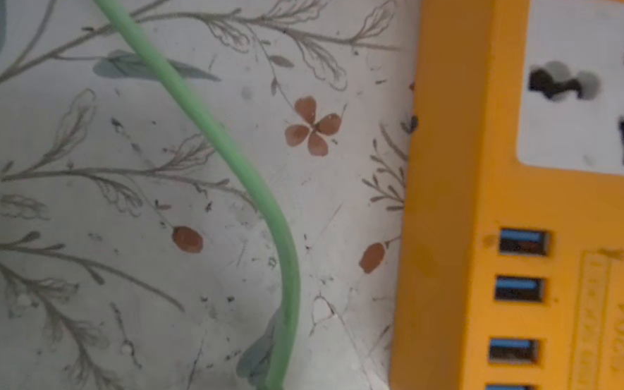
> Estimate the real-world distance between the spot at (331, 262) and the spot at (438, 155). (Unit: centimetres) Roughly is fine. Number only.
4
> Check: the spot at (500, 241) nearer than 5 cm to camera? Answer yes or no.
No.
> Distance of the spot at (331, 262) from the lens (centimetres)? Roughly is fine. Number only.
12
